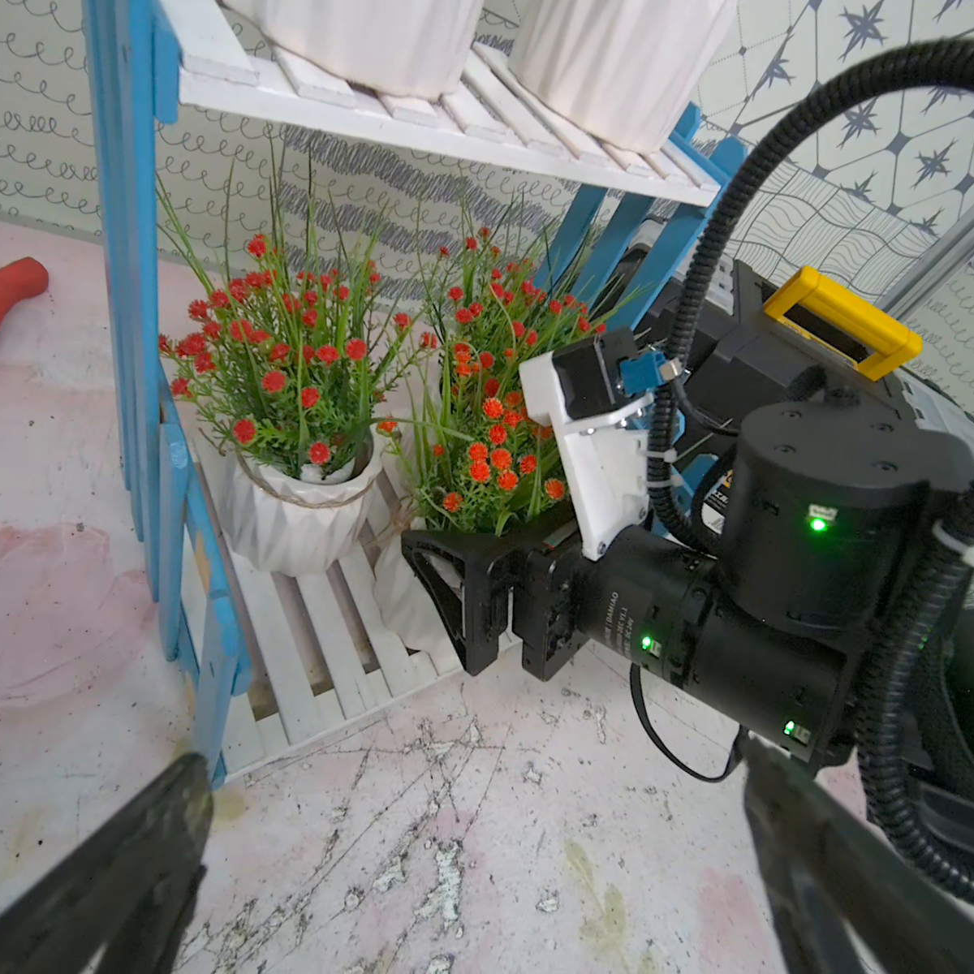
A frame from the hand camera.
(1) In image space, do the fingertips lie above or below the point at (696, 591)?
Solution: below
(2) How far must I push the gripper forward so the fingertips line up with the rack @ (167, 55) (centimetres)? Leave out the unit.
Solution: 11.1
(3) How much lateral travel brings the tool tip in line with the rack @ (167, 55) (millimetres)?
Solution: left by 81
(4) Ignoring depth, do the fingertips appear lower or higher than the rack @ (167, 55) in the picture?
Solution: lower
